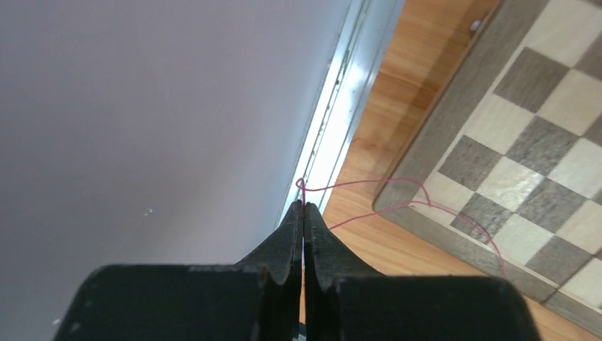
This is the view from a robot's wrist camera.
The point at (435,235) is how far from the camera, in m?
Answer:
~0.232 metres
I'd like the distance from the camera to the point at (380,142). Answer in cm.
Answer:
~24.7 centimetres
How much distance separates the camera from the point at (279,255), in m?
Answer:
~0.085 metres
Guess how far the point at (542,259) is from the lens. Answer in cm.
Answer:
~21.7 centimetres
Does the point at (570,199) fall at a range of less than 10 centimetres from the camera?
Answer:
no
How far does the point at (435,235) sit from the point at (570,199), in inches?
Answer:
~3.5 inches
